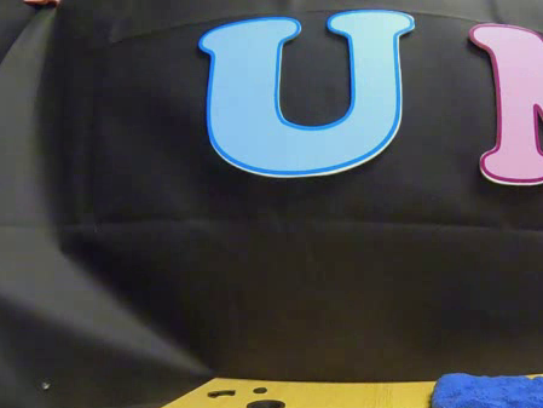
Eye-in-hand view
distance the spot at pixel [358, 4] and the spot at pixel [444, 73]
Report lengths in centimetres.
19.9 centimeters.
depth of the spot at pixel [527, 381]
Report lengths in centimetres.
39.7 centimeters.
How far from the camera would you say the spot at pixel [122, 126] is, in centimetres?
61.8 centimeters.
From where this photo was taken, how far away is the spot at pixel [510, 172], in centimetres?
48.9 centimeters.
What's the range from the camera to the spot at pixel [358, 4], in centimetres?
56.1 centimeters.
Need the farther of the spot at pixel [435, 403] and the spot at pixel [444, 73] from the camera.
The spot at pixel [444, 73].
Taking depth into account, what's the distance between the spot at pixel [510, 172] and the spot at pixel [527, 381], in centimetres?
35.3 centimeters.
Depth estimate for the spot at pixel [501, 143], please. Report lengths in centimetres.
49.4 centimeters.
